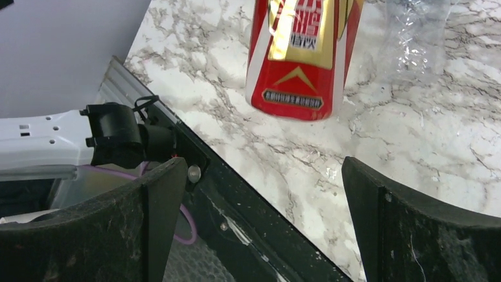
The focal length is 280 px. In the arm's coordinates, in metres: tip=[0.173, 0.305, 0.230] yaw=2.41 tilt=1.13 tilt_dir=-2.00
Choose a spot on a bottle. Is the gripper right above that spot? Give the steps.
Bottle: pixel (411, 53)
Where the gripper would land: (366, 168)
Gap right in the picture ≈ 0.061 m
Gap up in the picture ≈ 0.127 m
Picture right, in the arm's axes = (cos(yaw), sin(yaw)) = (cos(2.41), sin(2.41)) = (-0.744, 0.668)
Picture up, in the arm's axes = (-sin(yaw), cos(yaw)) = (-0.668, -0.744)
Move = gap right × picture right + gap up × picture up = 0.061 × (-0.744, 0.668) + 0.127 × (-0.668, -0.744) = (-0.130, -0.054) m
Goal = tip + move = (0.173, 0.305) + (-0.130, -0.054) = (0.043, 0.251) m
Length of the move = √((-0.130)² + (-0.054)²) = 0.141 m
Lined up (within 0.02 m)? 0.141 ≥ 0.02, so no
